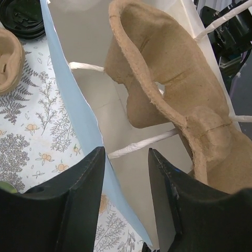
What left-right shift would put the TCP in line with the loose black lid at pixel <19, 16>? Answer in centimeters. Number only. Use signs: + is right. -19.6
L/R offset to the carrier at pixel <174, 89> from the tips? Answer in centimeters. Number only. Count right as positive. 4.3
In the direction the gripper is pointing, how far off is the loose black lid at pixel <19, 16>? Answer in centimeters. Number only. 30.6
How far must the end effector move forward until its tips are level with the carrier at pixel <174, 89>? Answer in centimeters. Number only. 6.4
